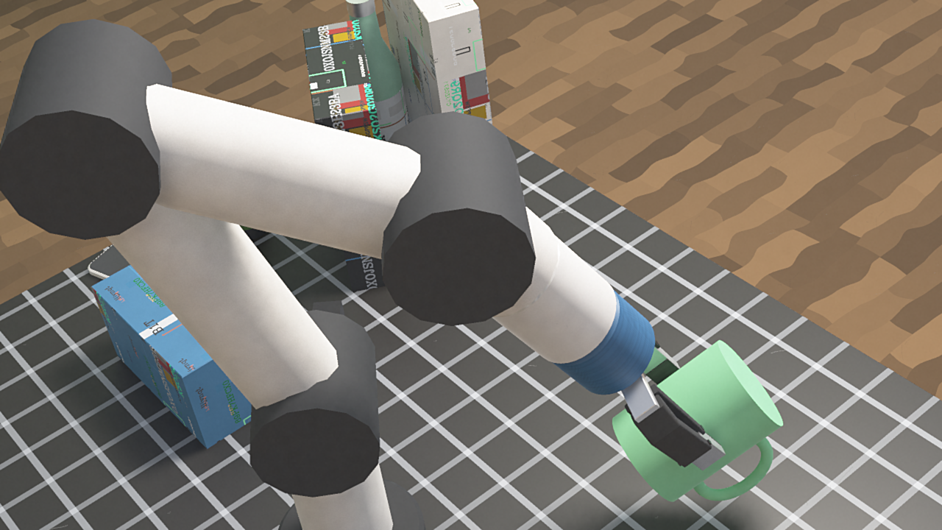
Which is more close to camera, the mug located at (722, 417) or the box located at (169, 358)? Answer: mug
Could you estimate how far the surface at (383, 26) is from the camera? Answer in feet. Roughly is fine. Answer: 11
Can you measure the box located at (169, 358) to the surface at (826, 244)? Answer in feet. Roughly is fine. Answer: 6
